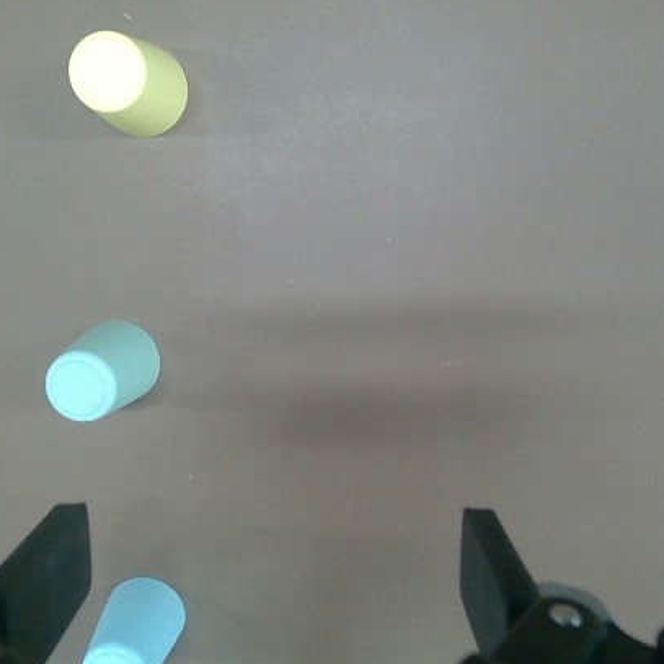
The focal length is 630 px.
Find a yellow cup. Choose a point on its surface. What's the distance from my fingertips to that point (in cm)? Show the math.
Where the fingertips would meet: at (282, 522), depth ~ 16.4 cm
Yellow cup: at (126, 79), depth ~ 44.5 cm
Ahead = object depth - fingertip depth = 44.5 - 16.4 = 28.1 cm
Right of the fingertips ~ -12.9 cm
Down from the fingertips ~ -21.1 cm
Distance = sqrt(ahead**2 + right**2 + down**2) = sqrt(28.1**2 + (-12.9)**2 + (-21.1)**2) = 37.4 cm
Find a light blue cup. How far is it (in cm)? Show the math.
Location: (111, 364)
Edges: (52, 405), (150, 340)
Size in the image = sqrt((150 - 52)**2 + (405 - 340)**2) = 118 px
Real size ~ 9.8 cm
Depth = focal length * real size / size in the image = 630 * 9.8 / 118 = 52.3 cm
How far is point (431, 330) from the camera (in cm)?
54.8
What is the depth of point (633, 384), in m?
0.546
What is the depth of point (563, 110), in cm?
51.7
